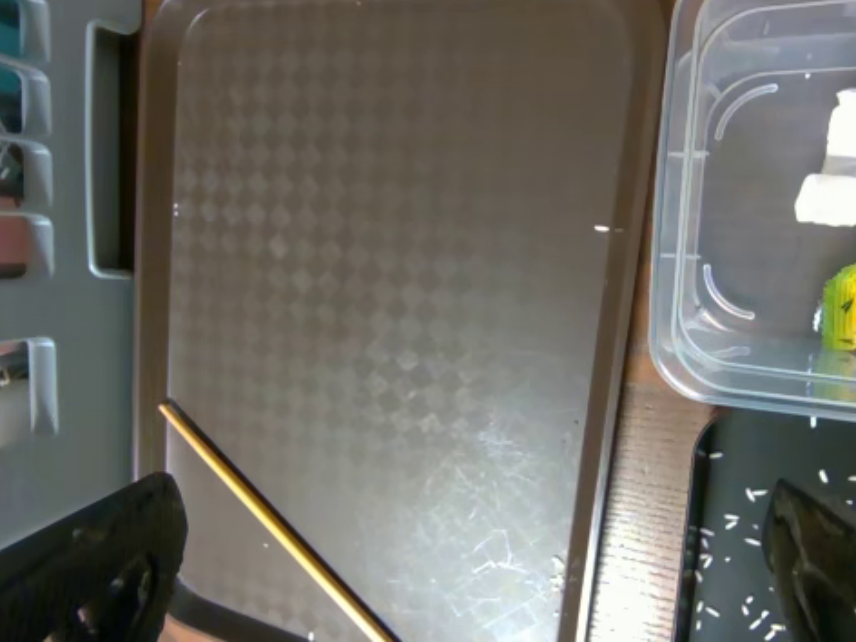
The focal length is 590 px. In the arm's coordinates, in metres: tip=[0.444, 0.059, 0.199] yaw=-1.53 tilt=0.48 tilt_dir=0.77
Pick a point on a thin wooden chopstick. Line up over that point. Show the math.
Thin wooden chopstick: pixel (340, 593)
Going straight down, the gripper lands at: (605, 354)
Offset right in the image ≈ -0.153 m
Offset up in the image ≈ -0.155 m
Image right, in the arm's axes = (cos(yaw), sin(yaw)) = (cos(-1.53), sin(-1.53)) = (0.041, -0.999)
Image up, in the arm's axes = (-sin(yaw), cos(yaw)) = (0.999, 0.041)
Move = offset right × image right + offset up × image up = -0.153 × (0.041, -0.999) + (-0.155) × (0.999, 0.041) = (-0.161, 0.146) m
Target = tip + move = (0.444, 0.059) + (-0.161, 0.146) = (0.283, 0.205) m
Length of the move = √((-0.161)² + 0.146²) = 0.217 m
Already lined up (within 0.02 m)? 0.217 ≥ 0.02, so no
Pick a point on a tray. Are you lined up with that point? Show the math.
Tray: pixel (396, 135)
Going straight down, the gripper lands at: (605, 354)
Offset right in the image ≈ -0.111 m
Offset up in the image ≈ 0.112 m
Image right, in the arm's axes = (cos(yaw), sin(yaw)) = (cos(-1.53), sin(-1.53)) = (0.041, -0.999)
Image up, in the arm's axes = (-sin(yaw), cos(yaw)) = (0.999, 0.041)
Move = offset right × image right + offset up × image up = -0.111 × (0.041, -0.999) + 0.112 × (0.999, 0.041) = (0.107, 0.115) m
Target = tip + move = (0.444, 0.059) + (0.107, 0.115) = (0.551, 0.174) m
Length of the move = √(0.107² + 0.115²) = 0.157 m
Lined up (within 0.02 m)? 0.157 ≥ 0.02, so no
